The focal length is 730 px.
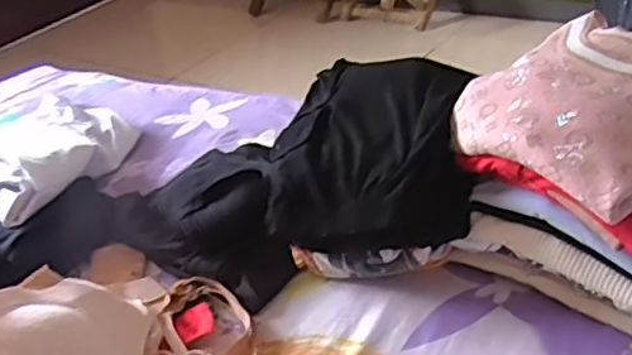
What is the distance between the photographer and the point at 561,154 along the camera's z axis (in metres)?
0.58

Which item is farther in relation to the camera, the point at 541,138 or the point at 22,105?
the point at 22,105

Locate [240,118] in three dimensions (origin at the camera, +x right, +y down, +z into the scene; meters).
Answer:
(-0.119, -0.095, 1.177)

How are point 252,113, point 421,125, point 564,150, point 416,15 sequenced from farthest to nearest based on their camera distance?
point 416,15 > point 252,113 > point 421,125 > point 564,150

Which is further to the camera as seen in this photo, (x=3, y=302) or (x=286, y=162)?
(x=286, y=162)

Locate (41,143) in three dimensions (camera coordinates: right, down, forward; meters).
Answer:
(-0.385, -0.049, 1.062)

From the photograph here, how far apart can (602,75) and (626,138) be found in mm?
84

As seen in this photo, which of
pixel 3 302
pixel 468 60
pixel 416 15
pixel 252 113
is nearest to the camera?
pixel 3 302

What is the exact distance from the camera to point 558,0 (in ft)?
7.82

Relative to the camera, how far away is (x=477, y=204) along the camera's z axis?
71.4cm

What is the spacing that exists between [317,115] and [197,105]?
47.3 centimetres

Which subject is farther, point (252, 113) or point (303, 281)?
point (252, 113)

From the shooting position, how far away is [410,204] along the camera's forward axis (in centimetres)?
69.3

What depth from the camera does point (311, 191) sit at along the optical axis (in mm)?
784

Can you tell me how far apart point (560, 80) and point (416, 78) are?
0.18m

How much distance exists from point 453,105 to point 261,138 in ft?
1.46

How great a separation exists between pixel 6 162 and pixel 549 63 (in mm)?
661

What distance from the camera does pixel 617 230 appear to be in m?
0.57

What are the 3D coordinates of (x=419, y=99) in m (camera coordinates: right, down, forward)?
(0.109, -0.083, 0.764)

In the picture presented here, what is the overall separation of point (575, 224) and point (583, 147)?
0.08m

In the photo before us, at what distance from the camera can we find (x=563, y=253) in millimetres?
651

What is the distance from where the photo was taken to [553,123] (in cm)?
60.2

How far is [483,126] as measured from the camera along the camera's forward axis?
65.7cm
